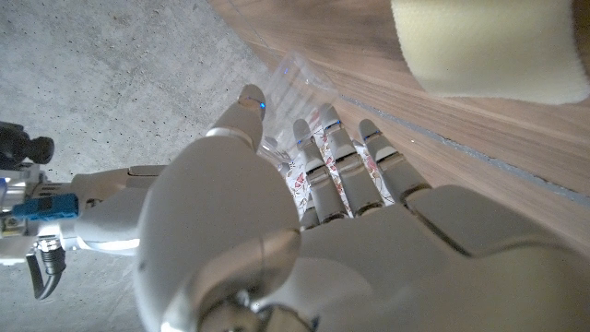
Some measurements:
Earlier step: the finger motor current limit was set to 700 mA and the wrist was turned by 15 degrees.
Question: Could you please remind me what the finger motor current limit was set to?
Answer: 700 mA

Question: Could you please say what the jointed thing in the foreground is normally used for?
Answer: It is normally used for gripping and handling objects.

Question: Depth of the point at (73, 148) from the viewer (mm)? No need to be exact. Answer in a sentence.
Answer: The distance between the lens and the point at (73, 148) is 610 mm.

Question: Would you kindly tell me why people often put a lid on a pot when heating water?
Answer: A lid keeps the heat in, so the water boils sooner.

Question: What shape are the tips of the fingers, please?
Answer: Rounded

Question: What's the as-the-crow-flies distance from the point at (80, 102) to the sponge at pixel (479, 46) (mm)? No need to be exact. Answer in a sentence.
Answer: As the crow flies, the point at (80, 102) to the sponge at pixel (479, 46) is 829 mm.

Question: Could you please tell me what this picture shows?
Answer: A grey robotic hand is reaching around a clear plastic item with red and white printing, with a wood-grain surface, a cream-coloured soft-looking object and a grey concrete-like surface nearby.

